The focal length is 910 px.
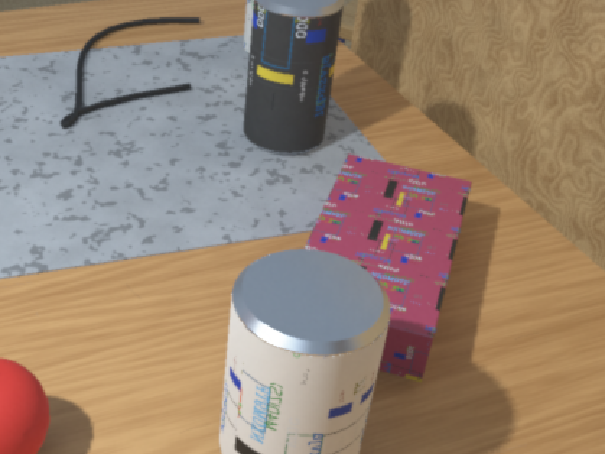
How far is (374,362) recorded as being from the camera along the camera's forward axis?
425 mm

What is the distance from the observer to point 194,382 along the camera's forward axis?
1.710ft

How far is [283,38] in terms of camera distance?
66.7 cm

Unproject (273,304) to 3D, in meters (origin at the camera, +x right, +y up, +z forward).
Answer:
(-0.013, -0.035, 0.417)

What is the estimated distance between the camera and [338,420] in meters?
0.430

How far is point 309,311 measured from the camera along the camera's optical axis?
416 mm

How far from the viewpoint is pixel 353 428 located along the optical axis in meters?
0.444

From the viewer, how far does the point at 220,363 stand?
21.10 inches

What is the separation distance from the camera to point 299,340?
40.0 cm

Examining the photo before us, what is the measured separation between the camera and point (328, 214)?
605mm
